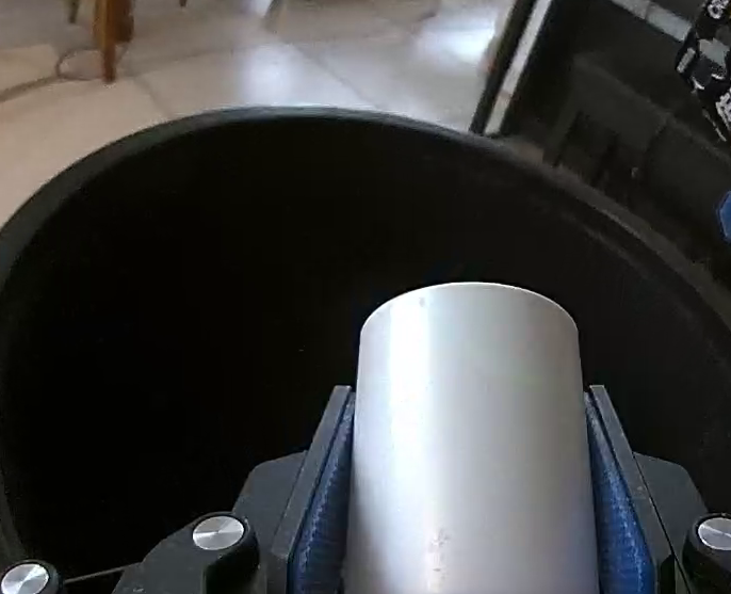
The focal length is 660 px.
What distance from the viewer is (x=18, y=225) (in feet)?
0.52

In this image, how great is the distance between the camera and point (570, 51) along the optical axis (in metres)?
1.62

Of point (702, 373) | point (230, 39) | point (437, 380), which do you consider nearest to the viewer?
point (437, 380)

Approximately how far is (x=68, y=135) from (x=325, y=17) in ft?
4.01

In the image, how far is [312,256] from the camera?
0.889ft

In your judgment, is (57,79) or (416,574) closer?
(416,574)

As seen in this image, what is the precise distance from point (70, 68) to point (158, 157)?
165.7cm

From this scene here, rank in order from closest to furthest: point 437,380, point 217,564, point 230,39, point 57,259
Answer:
point 217,564 < point 437,380 < point 57,259 < point 230,39

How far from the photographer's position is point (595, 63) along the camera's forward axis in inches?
48.80

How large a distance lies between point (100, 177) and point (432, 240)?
0.14 metres

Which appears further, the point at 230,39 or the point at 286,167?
the point at 230,39

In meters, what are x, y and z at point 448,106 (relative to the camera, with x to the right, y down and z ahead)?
(0.247, -0.586, 1.958)

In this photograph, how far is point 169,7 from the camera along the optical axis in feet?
6.58

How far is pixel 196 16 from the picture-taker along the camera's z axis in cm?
200.1

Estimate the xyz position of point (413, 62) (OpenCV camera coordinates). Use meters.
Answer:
(0.153, -0.796, 2.146)

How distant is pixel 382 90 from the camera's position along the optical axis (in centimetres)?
193.4

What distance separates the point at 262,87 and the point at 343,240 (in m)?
1.60

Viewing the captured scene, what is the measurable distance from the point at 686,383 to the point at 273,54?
189.9cm

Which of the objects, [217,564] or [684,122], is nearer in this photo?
[217,564]

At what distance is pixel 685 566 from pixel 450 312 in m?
0.05

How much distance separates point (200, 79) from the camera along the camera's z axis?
1698 mm

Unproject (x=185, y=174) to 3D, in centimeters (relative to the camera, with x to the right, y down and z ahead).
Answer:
(-6.2, -4.1, 21.8)

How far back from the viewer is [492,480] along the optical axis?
0.09 m
